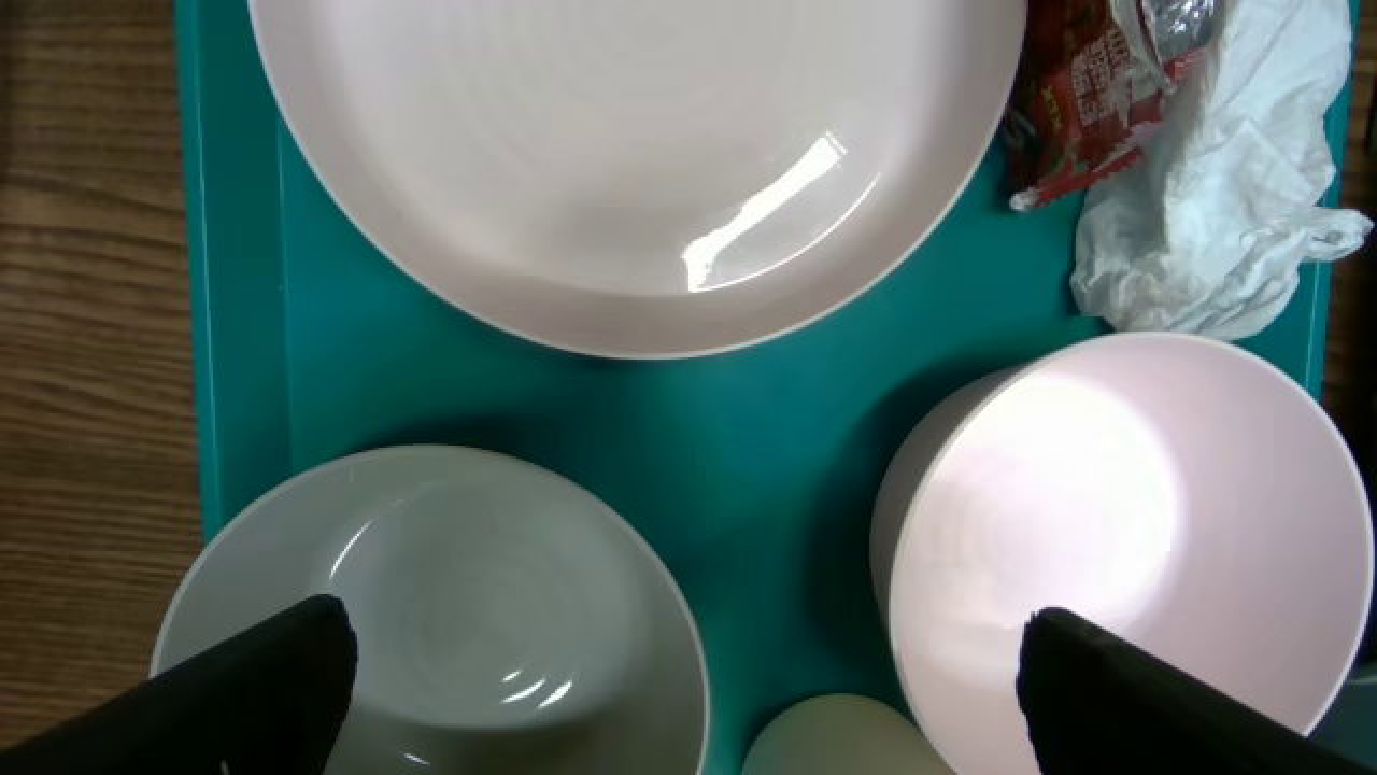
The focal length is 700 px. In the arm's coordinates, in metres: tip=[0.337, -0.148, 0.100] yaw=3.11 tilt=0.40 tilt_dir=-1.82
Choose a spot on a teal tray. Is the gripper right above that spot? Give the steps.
Teal tray: pixel (734, 444)
Going straight down, the gripper lands at: (654, 486)
Gap right in the picture: about 0.022 m
Gap up in the picture: about 0.012 m
Picture right, in the arm's axes = (cos(yaw), sin(yaw)) = (cos(3.11), sin(3.11)) = (-1.000, 0.032)
Picture up, in the arm's axes = (-sin(yaw), cos(yaw)) = (-0.032, -1.000)
Move = gap right * picture right + gap up * picture up = 0.022 * (-1.000, 0.032) + 0.012 * (-0.032, -1.000) = (-0.022, -0.011) m
Target = tip + move = (0.337, -0.148) + (-0.022, -0.011) = (0.315, -0.159) m
Length of the move = sqrt((-0.022)^2 + (-0.011)^2) = 0.025 m
Lined up (within 0.02 m)? 0.025 >= 0.02, so no
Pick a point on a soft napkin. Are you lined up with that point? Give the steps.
Soft napkin: pixel (1201, 227)
Going straight down, the gripper lands at: (654, 486)
Gap right in the picture: about 0.135 m
Gap up in the picture: about 0.070 m
Picture right, in the arm's axes = (cos(yaw), sin(yaw)) = (cos(3.11), sin(3.11)) = (-1.000, 0.032)
Picture up, in the arm's axes = (-sin(yaw), cos(yaw)) = (-0.032, -1.000)
Move = gap right * picture right + gap up * picture up = 0.135 * (-1.000, 0.032) + 0.070 * (-0.032, -1.000) = (-0.137, -0.066) m
Target = tip + move = (0.337, -0.148) + (-0.137, -0.066) = (0.200, -0.214) m
Length of the move = sqrt((-0.137)^2 + (-0.066)^2) = 0.152 m
Lined up (within 0.02 m)? 0.152 >= 0.02, so no
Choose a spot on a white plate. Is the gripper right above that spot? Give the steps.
White plate: pixel (648, 173)
Going straight down, the gripper lands at: (654, 486)
Gap right in the picture: about -0.003 m
Gap up in the picture: about 0.085 m
Picture right, in the arm's axes = (cos(yaw), sin(yaw)) = (cos(3.11), sin(3.11)) = (-1.000, 0.032)
Picture up, in the arm's axes = (-sin(yaw), cos(yaw)) = (-0.032, -1.000)
Move = gap right * picture right + gap up * picture up = -0.003 * (-1.000, 0.032) + 0.085 * (-0.032, -1.000) = (0.000, -0.085) m
Target = tip + move = (0.337, -0.148) + (0.000, -0.085) = (0.337, -0.233) m
Length of the move = sqrt(0.000^2 + (-0.085)^2) = 0.085 m
Lined up (within 0.02 m)? 0.085 >= 0.02, so no
